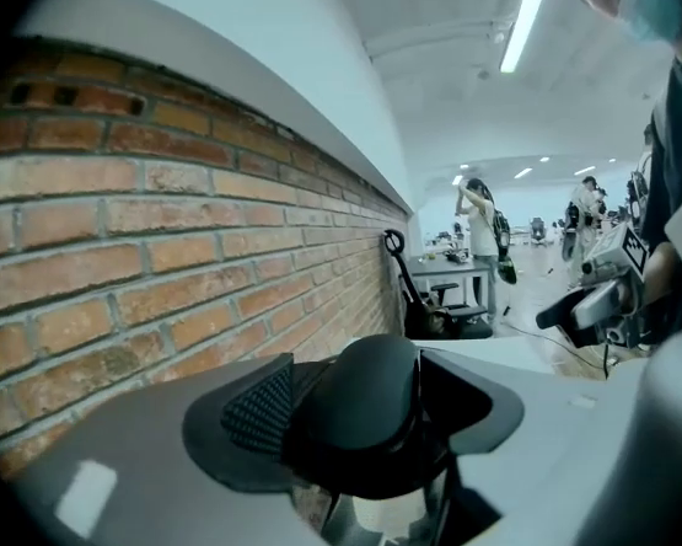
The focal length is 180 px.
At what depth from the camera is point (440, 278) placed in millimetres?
1454

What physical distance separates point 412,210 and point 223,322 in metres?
2.497

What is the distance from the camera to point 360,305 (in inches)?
32.02

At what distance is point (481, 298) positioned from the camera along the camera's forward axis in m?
1.462

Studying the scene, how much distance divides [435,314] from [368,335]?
53.5 centimetres

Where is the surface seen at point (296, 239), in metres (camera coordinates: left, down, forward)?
(0.118, -0.089, 0.484)

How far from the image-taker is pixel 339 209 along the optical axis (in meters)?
0.709

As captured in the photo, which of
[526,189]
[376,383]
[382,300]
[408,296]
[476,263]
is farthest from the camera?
[526,189]

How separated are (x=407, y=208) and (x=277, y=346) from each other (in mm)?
2118

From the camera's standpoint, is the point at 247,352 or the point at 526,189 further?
the point at 526,189

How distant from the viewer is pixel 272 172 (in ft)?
1.337

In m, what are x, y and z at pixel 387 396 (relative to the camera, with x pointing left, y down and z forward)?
(-0.017, 0.049, 0.065)

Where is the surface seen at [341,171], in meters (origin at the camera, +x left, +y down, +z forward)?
(0.006, -0.440, 0.741)

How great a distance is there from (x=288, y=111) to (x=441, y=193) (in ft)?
12.548

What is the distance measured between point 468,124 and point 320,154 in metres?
2.671

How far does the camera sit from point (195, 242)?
0.262 meters

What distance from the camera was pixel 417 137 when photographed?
2.130m

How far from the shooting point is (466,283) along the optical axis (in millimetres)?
2209

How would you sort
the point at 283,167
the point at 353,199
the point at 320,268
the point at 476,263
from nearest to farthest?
the point at 283,167 < the point at 320,268 < the point at 353,199 < the point at 476,263

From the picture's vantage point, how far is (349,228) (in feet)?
2.556

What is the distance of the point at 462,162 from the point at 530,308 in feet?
7.616

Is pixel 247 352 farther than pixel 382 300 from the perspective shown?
No

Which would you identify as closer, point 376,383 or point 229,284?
point 376,383
